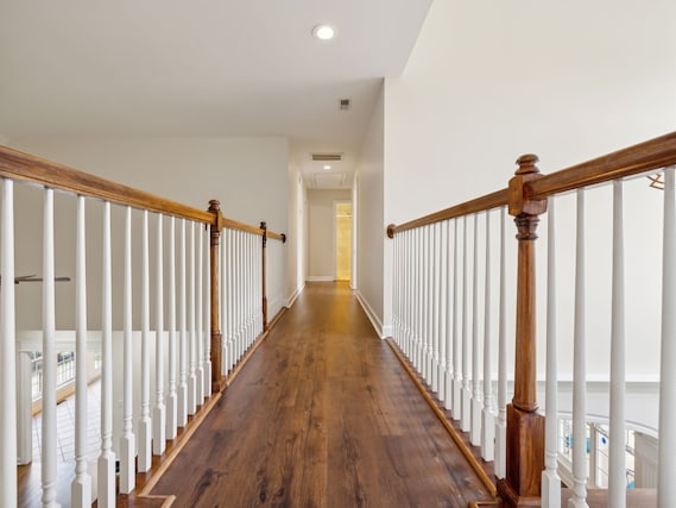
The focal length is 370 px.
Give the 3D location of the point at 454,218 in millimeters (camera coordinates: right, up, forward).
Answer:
(482, 148, 1559)

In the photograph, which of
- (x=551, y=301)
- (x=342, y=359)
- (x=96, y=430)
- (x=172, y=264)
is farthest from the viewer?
(x=96, y=430)

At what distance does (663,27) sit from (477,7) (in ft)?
5.41

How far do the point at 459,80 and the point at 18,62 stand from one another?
12.3 feet

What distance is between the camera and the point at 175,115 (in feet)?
13.7

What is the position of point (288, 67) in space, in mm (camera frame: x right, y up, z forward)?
(-426, 1575, 3102)

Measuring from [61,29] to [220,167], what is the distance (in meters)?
2.45

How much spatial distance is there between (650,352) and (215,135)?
519 centimetres

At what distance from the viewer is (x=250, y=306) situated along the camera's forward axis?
2764 millimetres

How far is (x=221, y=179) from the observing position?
491 cm

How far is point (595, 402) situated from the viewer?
319 centimetres

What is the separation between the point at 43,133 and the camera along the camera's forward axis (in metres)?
4.68

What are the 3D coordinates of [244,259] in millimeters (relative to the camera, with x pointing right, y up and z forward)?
(-683, -43, 2646)

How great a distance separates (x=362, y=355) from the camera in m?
2.53

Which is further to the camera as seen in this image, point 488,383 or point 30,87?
point 30,87

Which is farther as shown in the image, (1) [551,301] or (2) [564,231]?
(2) [564,231]

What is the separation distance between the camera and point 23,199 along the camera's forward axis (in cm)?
478

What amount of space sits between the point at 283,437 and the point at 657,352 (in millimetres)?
3752

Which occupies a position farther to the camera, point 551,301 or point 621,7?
point 621,7

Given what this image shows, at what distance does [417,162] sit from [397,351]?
169 centimetres

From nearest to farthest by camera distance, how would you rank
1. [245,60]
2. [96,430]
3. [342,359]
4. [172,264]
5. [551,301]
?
1. [551,301]
2. [172,264]
3. [342,359]
4. [245,60]
5. [96,430]

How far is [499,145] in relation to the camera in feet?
11.1

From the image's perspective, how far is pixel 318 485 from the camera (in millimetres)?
1080
